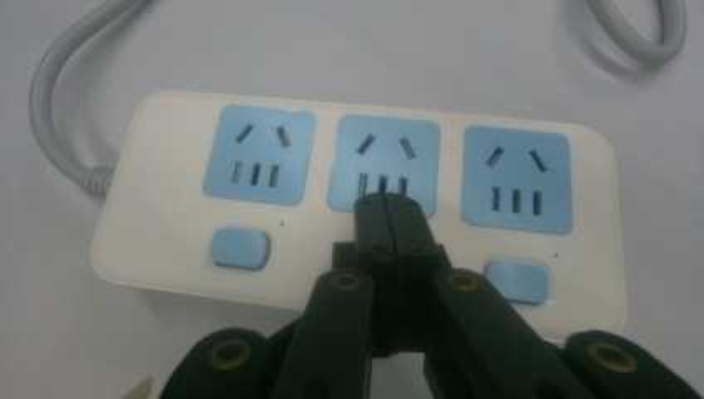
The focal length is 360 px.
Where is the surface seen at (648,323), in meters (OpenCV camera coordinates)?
(0.108, 0.045, 0.130)

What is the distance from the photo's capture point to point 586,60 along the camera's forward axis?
0.16 m

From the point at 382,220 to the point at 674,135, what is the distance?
0.15 metres

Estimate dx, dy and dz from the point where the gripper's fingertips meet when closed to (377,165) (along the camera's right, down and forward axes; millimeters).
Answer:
(0, -18, 6)

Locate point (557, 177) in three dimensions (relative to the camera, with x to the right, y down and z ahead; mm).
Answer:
(66, -7, 115)

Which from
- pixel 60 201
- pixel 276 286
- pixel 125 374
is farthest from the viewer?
pixel 60 201

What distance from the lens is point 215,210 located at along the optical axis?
0.12 metres

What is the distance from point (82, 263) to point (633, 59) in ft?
0.83

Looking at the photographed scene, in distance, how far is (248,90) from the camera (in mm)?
164

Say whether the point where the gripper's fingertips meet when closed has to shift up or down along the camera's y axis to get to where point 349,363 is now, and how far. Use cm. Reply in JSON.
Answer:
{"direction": "down", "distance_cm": 1.7}

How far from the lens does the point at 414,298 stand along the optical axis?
0.254 ft

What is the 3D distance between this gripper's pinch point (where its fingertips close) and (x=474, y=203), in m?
0.03

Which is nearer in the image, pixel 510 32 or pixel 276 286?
pixel 276 286

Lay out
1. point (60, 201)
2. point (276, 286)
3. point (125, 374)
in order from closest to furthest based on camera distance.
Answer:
1. point (276, 286)
2. point (125, 374)
3. point (60, 201)

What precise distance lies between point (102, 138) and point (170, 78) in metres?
0.04

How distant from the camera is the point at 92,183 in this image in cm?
13.3

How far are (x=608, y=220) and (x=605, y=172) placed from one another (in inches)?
0.63

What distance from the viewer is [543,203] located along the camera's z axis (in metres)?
0.11

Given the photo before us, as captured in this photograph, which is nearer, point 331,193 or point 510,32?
point 331,193

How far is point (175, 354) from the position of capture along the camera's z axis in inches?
5.26

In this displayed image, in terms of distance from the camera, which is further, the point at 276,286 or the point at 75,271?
the point at 75,271

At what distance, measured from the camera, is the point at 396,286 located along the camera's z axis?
77mm

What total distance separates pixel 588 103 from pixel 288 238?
140mm

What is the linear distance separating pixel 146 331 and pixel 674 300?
0.647 feet

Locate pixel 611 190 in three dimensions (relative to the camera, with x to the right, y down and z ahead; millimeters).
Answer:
(83, -3, 114)

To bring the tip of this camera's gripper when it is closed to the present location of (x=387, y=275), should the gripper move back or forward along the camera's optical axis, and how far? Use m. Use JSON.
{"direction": "back", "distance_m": 0.036}

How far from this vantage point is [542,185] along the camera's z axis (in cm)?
11.5
